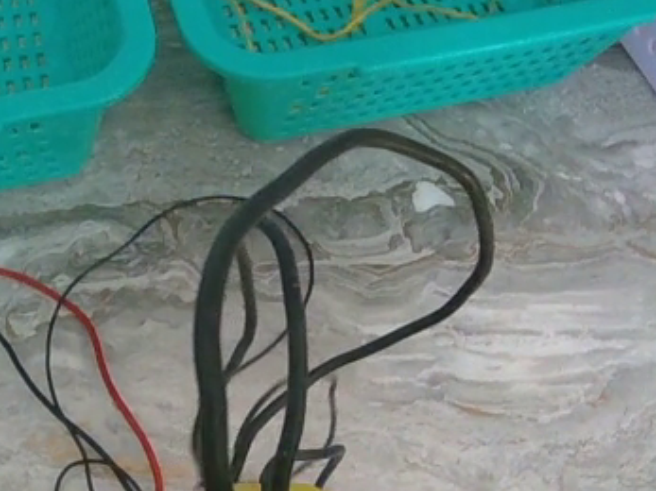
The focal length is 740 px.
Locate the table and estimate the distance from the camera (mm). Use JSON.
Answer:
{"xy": [643, 422], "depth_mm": 357}

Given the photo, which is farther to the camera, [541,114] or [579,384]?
[541,114]

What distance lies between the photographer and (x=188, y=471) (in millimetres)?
313

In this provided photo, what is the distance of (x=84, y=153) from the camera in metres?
0.343

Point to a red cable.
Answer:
(99,359)

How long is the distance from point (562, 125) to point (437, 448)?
20.1cm

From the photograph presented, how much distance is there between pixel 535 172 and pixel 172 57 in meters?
0.209

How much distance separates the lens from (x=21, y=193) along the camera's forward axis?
35.7 cm

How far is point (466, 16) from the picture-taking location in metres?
0.447

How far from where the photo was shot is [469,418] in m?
0.344

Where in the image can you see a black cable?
(210, 344)

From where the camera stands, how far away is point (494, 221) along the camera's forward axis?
39.3 centimetres

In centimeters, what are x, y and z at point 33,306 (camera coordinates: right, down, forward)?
(-13.7, 2.9, 33.3)

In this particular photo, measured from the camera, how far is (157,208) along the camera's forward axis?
1.199 feet

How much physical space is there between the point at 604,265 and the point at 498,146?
84 mm

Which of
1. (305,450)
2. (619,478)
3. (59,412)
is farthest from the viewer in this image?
(619,478)

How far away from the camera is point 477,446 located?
1.111 ft

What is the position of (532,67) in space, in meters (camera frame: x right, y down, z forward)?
(0.103, -0.091, 0.389)

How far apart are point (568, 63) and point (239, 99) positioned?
0.180m

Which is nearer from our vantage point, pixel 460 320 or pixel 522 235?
pixel 460 320
